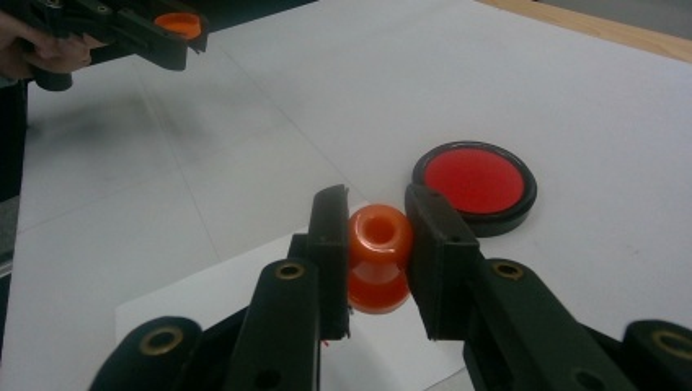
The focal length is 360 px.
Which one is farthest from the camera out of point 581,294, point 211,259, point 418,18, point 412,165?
point 418,18

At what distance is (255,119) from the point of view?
29.5 centimetres

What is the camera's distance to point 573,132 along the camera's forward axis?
0.803 ft

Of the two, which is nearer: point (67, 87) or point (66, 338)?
point (66, 338)

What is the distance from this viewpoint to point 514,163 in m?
0.210

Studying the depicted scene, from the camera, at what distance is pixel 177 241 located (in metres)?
0.210

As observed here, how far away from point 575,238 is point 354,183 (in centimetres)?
12.7

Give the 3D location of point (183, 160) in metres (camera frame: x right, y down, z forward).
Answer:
(-0.121, -0.026, 0.266)

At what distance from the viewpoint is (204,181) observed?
24.7cm

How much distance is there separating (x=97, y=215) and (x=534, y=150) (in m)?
0.293

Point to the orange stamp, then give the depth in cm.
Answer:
[379, 258], 8.3 cm

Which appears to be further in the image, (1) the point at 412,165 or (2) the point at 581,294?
(1) the point at 412,165

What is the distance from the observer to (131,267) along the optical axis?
0.200 m

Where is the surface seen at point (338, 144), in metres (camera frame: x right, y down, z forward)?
(-0.005, -0.037, 0.261)

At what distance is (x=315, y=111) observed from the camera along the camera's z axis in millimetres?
295

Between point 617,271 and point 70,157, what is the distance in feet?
1.232

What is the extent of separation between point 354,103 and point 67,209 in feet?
0.732

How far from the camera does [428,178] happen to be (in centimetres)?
21.0
